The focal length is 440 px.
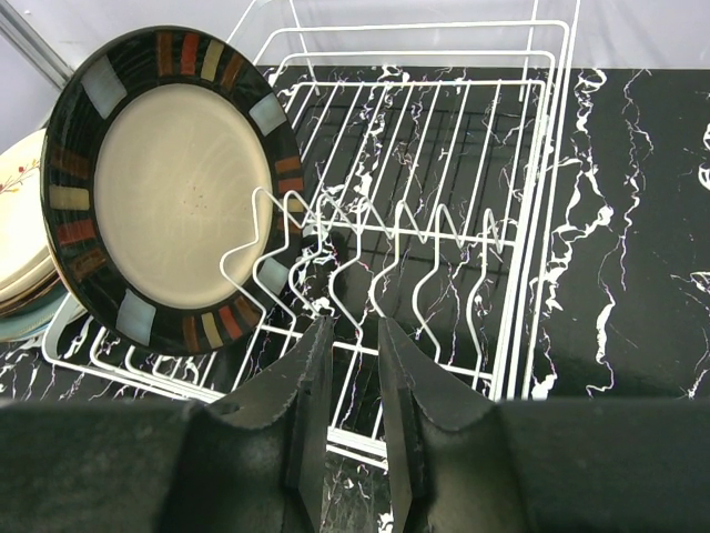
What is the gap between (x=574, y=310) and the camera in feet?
1.095

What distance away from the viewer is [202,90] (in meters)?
0.306

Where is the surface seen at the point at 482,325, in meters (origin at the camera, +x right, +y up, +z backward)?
(0.097, -0.043, -0.344)

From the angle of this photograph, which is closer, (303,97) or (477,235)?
(477,235)

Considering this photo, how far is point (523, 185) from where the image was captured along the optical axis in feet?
1.304

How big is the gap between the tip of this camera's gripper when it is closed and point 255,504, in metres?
0.090

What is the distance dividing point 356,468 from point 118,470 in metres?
0.313

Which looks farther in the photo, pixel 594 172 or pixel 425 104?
pixel 425 104

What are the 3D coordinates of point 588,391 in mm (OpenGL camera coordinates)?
(162, -85, -304)

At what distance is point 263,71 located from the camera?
57.4cm

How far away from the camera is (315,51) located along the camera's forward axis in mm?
536

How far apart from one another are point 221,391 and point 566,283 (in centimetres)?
29.8

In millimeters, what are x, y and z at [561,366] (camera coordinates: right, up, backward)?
(148, -70, -316)

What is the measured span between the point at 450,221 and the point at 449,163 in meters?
0.076

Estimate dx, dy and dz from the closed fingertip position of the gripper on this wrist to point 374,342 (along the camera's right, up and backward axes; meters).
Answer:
(0.014, -0.039, -0.210)

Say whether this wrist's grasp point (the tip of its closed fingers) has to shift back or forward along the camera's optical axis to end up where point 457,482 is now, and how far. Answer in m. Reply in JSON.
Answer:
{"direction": "back", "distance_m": 0.095}

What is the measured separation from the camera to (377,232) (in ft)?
1.343

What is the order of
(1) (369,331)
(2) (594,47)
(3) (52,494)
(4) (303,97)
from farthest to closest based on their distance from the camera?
(4) (303,97)
(2) (594,47)
(1) (369,331)
(3) (52,494)

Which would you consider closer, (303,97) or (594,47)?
(594,47)

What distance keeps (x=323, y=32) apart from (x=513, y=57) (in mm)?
218

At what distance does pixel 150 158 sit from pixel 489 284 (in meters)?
0.270

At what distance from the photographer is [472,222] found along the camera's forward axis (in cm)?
39.1

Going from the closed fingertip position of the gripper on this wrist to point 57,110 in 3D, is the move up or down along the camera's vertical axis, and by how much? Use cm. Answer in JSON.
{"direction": "up", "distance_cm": 10.1}

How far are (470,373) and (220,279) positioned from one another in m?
0.205

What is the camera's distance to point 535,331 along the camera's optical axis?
332 mm

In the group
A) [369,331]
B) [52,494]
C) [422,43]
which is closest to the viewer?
[52,494]

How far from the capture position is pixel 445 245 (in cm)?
38.6
